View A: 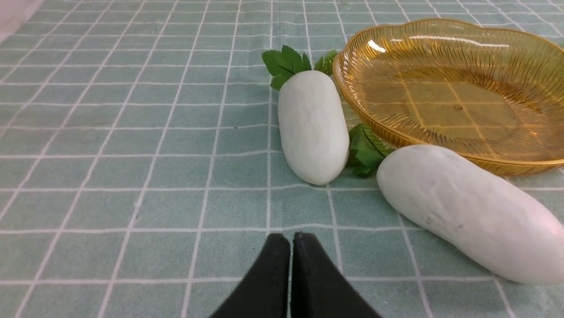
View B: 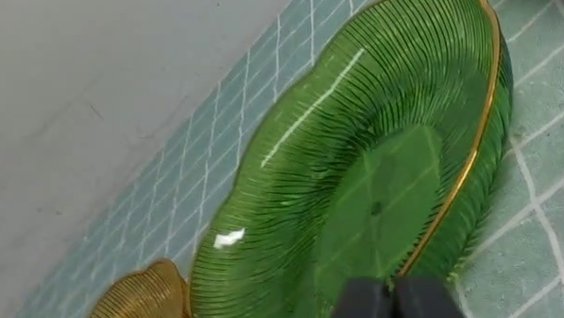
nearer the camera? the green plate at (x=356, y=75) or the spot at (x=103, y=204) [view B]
The green plate at (x=356, y=75).
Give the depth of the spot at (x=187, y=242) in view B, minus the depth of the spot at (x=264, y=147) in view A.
362 mm.
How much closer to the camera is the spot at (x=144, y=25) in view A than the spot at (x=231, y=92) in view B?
308 mm.
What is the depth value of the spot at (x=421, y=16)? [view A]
Approx. 544 mm.
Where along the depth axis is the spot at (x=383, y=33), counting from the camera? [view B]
Approx. 515 mm.
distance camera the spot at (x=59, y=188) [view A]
Approx. 295 mm.
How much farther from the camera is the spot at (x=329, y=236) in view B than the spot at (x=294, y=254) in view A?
390 mm.
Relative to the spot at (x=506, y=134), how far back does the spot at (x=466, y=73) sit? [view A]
Approx. 70 mm.
